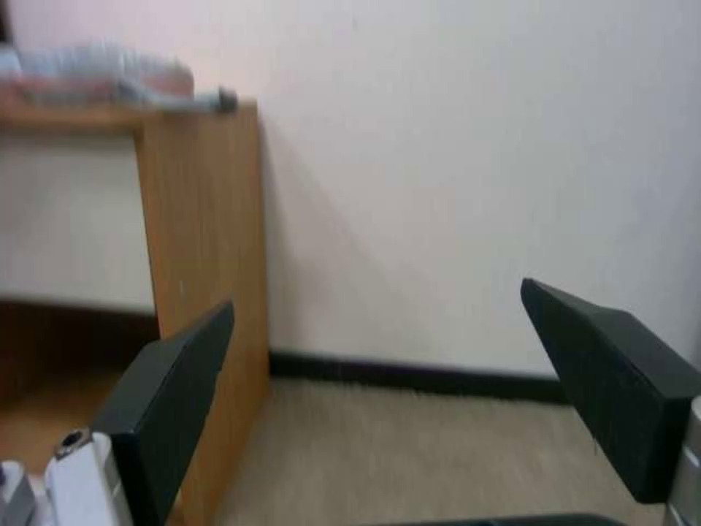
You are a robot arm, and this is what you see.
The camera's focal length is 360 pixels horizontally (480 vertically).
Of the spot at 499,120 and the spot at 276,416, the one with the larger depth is the spot at 276,416.
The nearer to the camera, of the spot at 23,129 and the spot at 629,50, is the spot at 23,129.
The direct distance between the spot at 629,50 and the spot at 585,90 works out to 7.6 centimetres.
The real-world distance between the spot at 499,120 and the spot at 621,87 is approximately 19.9 centimetres.
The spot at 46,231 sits 39.5 centimetres from the camera.
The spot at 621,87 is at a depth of 59.4 centimetres.
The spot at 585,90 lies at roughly 60.1 centimetres from the camera.
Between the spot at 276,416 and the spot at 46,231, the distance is 47.3 centimetres.
